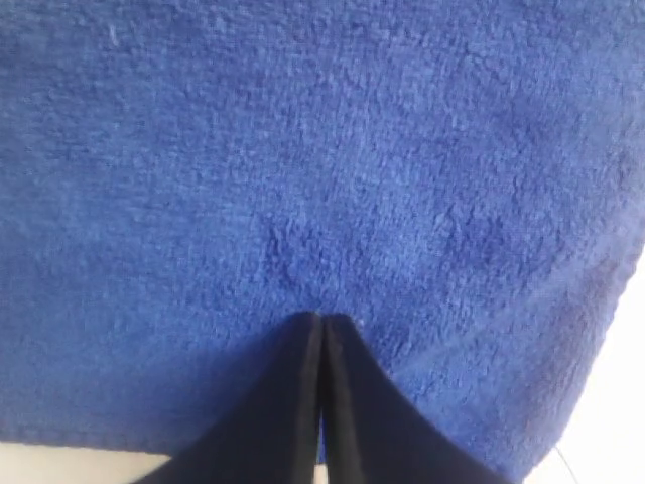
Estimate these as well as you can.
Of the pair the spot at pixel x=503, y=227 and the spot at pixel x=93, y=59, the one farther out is the spot at pixel x=503, y=227.
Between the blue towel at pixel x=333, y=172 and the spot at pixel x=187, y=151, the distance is 3.1 cm.
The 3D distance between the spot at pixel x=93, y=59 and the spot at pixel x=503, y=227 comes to 9.6 cm.
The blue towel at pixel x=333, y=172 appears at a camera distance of 11.0 cm.
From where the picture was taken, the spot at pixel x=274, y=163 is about 10.7 cm away.
